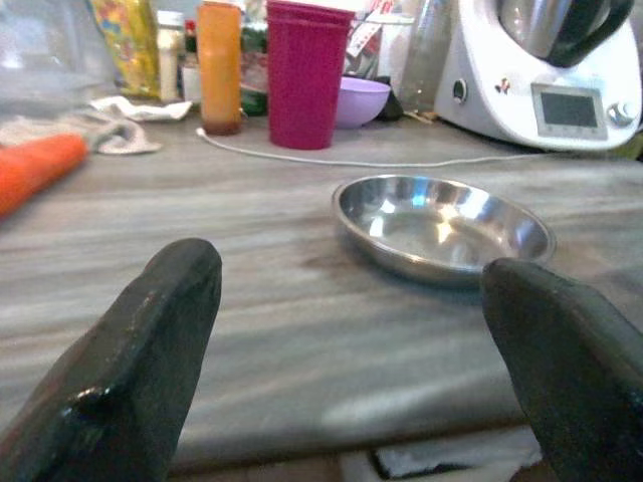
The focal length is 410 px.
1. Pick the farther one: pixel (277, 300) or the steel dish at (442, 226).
steel dish at (442, 226)
